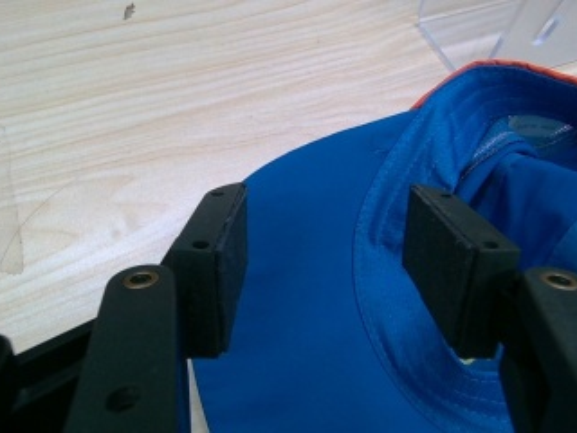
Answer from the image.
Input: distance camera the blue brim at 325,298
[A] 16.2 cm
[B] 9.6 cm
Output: [A] 16.2 cm
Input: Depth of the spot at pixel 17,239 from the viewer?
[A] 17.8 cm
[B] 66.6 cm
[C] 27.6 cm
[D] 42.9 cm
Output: [A] 17.8 cm
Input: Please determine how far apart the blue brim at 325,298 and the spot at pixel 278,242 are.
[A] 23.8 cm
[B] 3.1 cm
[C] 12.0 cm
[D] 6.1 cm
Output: [B] 3.1 cm
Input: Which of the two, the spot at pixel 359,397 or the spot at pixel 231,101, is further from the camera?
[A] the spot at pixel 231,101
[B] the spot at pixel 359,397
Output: [A] the spot at pixel 231,101
